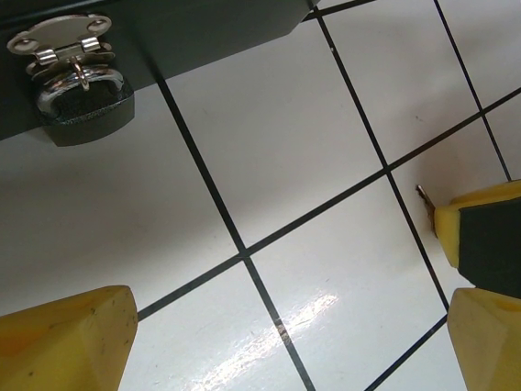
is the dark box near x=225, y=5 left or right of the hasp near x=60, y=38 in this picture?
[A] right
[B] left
[A] right

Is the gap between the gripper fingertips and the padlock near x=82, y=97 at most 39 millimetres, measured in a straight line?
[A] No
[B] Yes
[A] No

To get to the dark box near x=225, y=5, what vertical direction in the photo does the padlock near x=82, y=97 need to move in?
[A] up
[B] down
[A] up

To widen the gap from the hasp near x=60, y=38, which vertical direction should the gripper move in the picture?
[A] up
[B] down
[B] down

